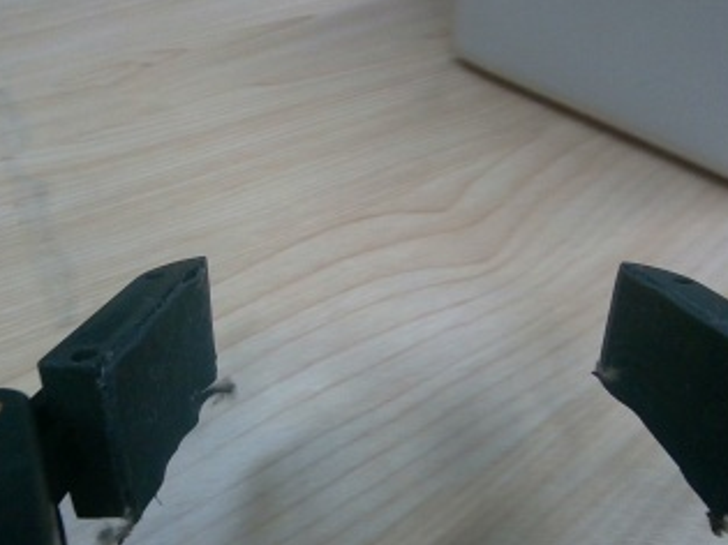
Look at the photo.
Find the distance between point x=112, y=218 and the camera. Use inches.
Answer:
about 6.6 in
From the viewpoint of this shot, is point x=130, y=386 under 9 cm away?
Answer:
yep
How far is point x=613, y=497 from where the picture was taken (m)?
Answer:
about 0.109 m
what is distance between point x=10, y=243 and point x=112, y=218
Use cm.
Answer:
about 3.1 cm
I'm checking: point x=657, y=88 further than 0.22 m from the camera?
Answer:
nope
